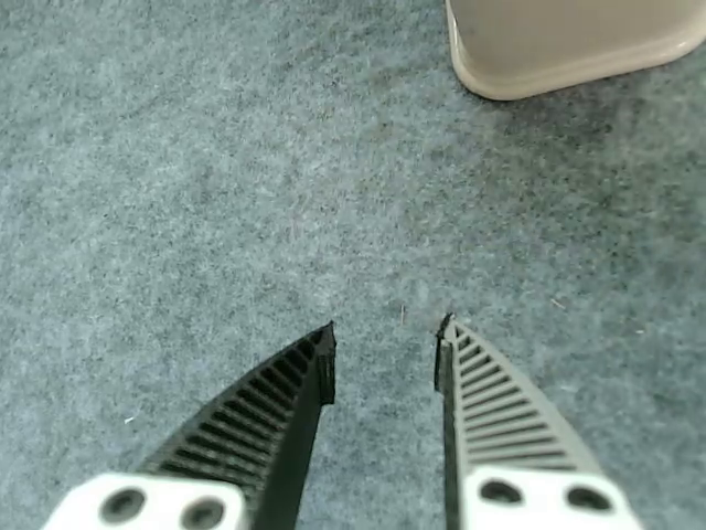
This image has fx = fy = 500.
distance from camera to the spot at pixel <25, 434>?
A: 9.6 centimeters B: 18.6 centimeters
B
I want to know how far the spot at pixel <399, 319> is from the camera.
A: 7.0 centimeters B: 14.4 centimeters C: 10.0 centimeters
B
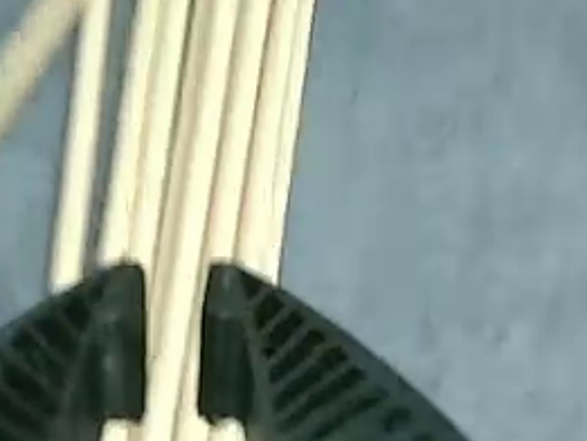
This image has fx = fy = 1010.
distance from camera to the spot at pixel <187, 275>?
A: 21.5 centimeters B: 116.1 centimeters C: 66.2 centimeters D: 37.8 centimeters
A
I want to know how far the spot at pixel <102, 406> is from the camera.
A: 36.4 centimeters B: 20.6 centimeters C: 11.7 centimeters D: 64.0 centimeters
C
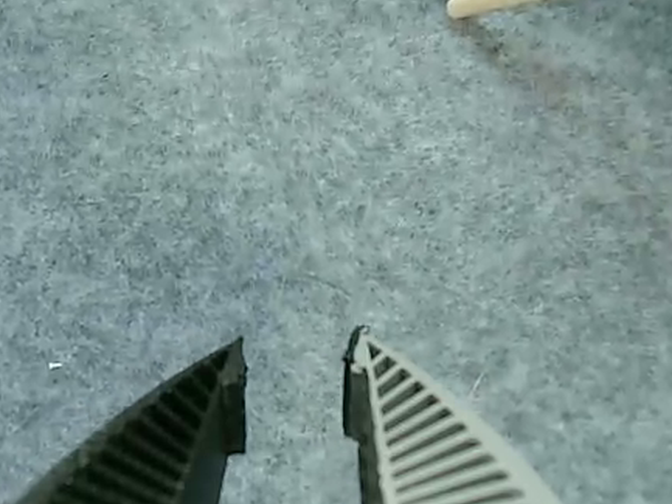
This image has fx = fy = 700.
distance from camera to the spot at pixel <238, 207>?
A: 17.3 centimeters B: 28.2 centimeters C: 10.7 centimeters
A
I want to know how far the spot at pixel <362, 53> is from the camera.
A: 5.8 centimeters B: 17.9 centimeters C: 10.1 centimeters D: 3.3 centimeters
B
